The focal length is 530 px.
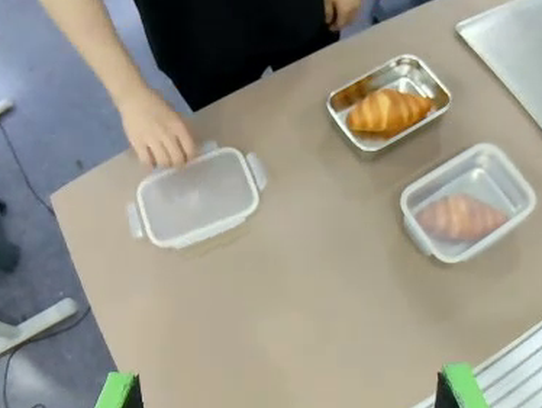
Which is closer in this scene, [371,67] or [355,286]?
[355,286]

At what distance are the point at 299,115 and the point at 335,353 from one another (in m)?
0.40

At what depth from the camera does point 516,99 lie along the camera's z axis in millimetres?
857

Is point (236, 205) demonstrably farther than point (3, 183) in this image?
No

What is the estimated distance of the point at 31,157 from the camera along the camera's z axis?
2012 mm

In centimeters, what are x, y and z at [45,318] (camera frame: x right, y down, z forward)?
(-79.0, 39.0, 169.4)

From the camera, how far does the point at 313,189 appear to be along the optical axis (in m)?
0.83

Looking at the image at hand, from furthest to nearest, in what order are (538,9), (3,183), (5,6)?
1. (5,6)
2. (3,183)
3. (538,9)

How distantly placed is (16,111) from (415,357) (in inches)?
80.05

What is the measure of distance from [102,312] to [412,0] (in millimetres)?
1494

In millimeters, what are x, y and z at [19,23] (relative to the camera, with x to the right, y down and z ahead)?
(-1260, -912, 2334)

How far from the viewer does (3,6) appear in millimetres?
2414

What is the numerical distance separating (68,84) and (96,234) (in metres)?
1.52

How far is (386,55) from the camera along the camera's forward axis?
919 millimetres

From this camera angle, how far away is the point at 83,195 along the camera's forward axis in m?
0.87

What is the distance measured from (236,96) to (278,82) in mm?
78

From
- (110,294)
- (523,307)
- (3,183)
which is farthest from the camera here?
(3,183)

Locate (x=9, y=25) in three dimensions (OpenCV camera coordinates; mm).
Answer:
(-1324, -915, 2342)

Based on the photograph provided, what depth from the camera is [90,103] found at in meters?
2.08

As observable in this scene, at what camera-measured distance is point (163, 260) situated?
810mm

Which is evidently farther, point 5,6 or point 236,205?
point 5,6

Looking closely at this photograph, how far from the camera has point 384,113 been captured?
2.712ft

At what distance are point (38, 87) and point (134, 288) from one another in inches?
67.19
